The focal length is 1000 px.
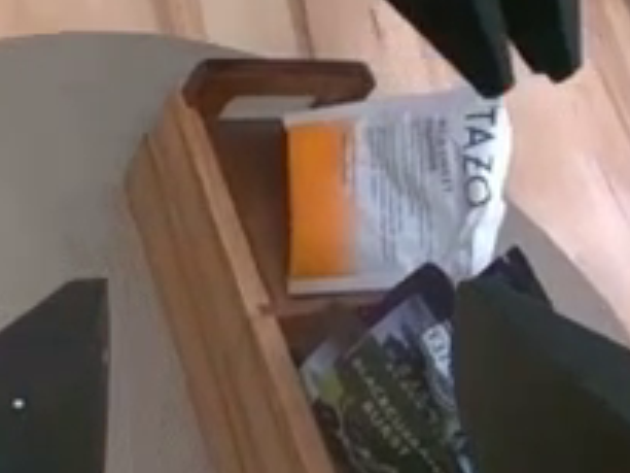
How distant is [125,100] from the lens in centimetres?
37.4

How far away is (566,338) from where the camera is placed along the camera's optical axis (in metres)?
0.094

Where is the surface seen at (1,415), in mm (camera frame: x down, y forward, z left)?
(13, 71, 23)

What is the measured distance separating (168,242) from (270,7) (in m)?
0.159

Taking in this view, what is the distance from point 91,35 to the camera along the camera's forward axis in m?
0.384

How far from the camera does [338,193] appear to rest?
318mm

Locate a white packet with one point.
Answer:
(430, 183)

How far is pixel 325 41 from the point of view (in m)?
0.453

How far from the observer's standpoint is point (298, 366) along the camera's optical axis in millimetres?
293

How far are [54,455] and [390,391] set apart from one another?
0.709 ft

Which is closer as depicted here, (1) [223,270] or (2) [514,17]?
(1) [223,270]

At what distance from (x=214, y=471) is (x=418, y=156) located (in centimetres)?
11.6

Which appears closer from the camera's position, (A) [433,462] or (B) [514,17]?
(A) [433,462]

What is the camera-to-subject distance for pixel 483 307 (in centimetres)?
10.3

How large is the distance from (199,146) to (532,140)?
0.709 feet

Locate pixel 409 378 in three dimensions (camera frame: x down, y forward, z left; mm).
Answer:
(39, 291, -25)

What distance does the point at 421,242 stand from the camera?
30.9cm

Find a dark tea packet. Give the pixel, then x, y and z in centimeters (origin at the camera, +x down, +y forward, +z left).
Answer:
(378, 400), at (4.4, 28.2, -1.6)
